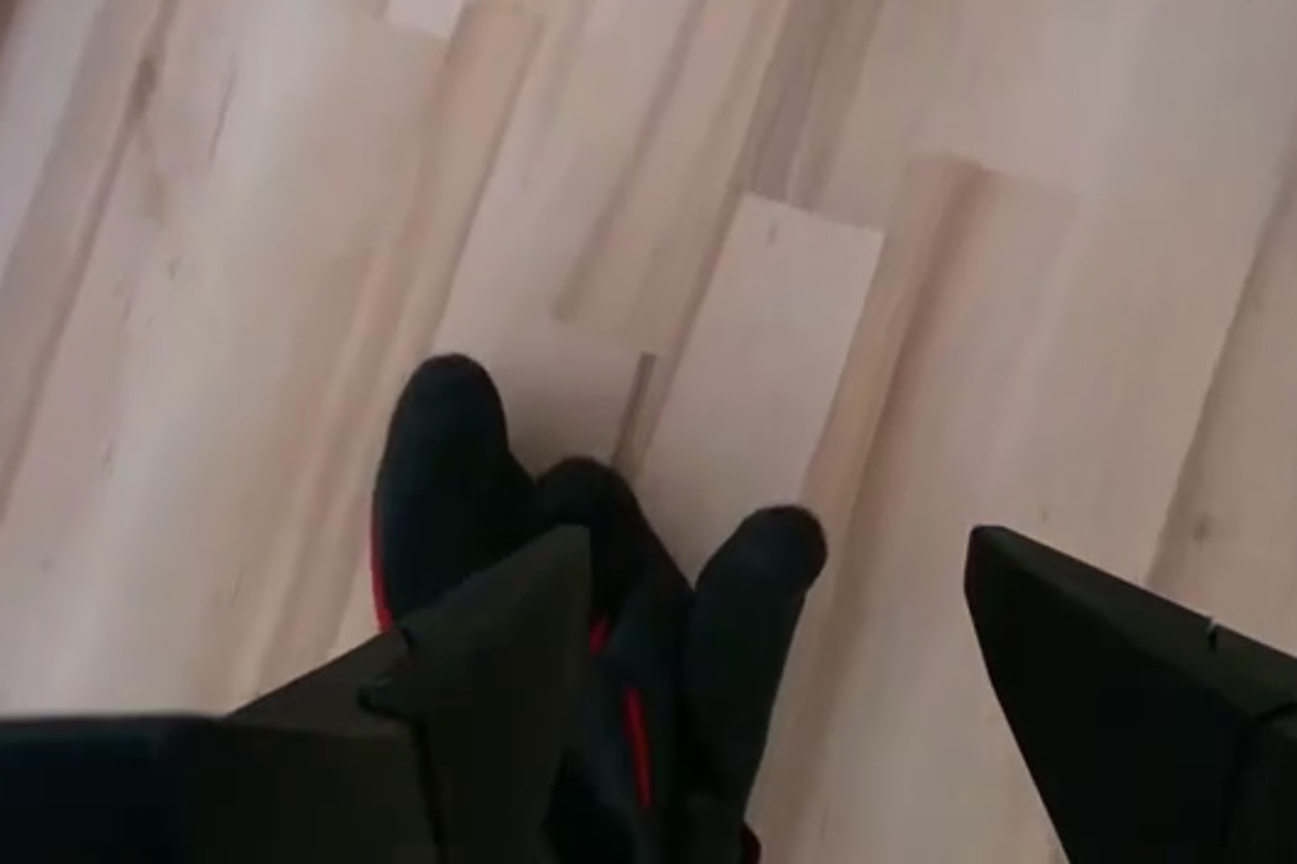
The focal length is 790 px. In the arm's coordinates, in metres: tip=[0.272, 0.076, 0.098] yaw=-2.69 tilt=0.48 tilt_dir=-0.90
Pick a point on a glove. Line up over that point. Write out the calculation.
Glove: pixel (747, 625)
Where the gripper would land: (793, 554)
Error right in the picture ≈ -0.011 m
Error up in the picture ≈ -0.015 m
Picture right, in the arm's axes = (cos(yaw), sin(yaw)) = (cos(-2.69), sin(-2.69)) = (-0.900, -0.436)
Picture up, in the arm's axes = (-sin(yaw), cos(yaw)) = (0.436, -0.900)
Move = error right * picture right + error up * picture up = -0.011 * (-0.900, -0.436) + (-0.015) * (0.436, -0.900) = (0.003, 0.018) m
Goal = tip + move = (0.272, 0.076) + (0.003, 0.018) = (0.275, 0.094) m
Distance to move = sqrt(0.003^2 + 0.018^2) = 0.018 m
Lined up to begin with (within 0.02 m)? 0.018 < 0.02, so yes
